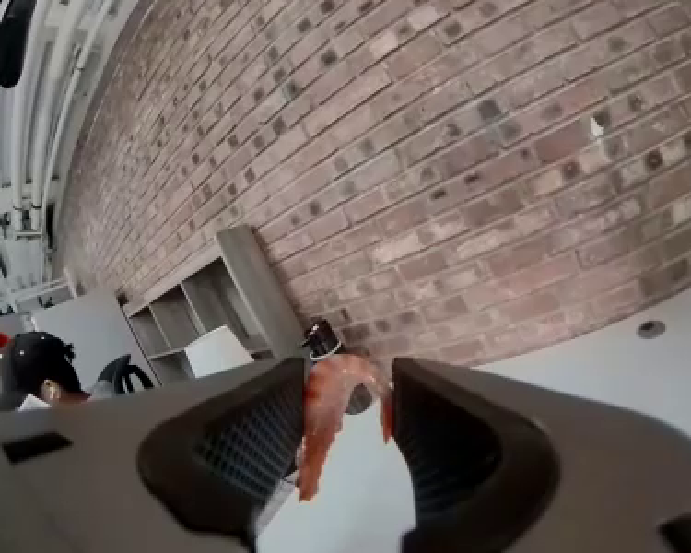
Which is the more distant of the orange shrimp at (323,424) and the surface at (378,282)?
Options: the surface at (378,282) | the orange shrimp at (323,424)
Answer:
the surface at (378,282)
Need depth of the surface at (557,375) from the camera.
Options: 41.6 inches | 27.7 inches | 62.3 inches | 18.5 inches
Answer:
18.5 inches
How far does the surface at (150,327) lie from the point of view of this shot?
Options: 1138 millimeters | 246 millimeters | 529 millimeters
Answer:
1138 millimeters
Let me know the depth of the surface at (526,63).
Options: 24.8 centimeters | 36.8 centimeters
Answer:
36.8 centimeters
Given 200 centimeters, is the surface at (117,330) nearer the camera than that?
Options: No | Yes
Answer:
Yes
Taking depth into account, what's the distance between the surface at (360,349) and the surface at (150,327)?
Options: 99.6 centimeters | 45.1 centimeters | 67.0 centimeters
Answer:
99.6 centimeters
